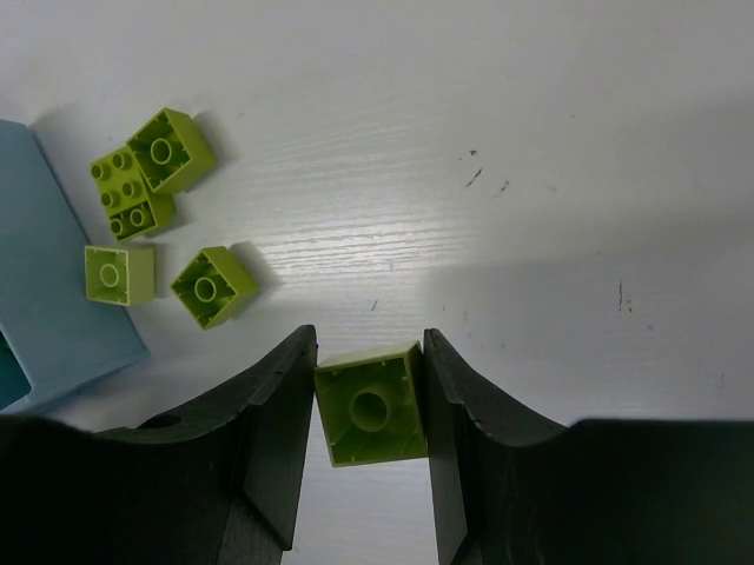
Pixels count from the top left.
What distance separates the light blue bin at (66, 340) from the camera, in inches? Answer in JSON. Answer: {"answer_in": 9.6}
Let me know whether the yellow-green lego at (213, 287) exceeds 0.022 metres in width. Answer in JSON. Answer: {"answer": true}
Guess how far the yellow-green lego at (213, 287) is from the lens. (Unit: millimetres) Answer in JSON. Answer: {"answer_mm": 251}
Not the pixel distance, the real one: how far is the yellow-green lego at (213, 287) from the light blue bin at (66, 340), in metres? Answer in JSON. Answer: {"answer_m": 0.082}
